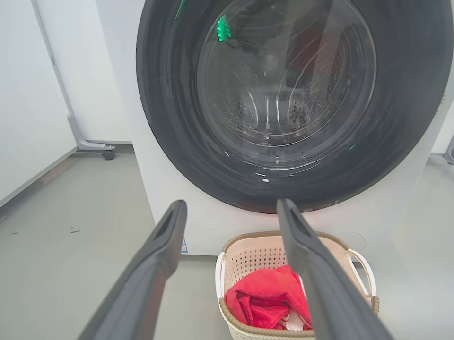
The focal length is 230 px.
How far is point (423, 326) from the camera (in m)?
0.460
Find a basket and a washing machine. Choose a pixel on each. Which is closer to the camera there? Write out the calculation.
Basket: pixel (252, 251), depth ≈ 53.2 cm
Washing machine: pixel (283, 93), depth ≈ 43.7 cm
Compare the depths: 43.7 < 53.2
Answer: washing machine
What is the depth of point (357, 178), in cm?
40.0
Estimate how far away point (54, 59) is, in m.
0.968
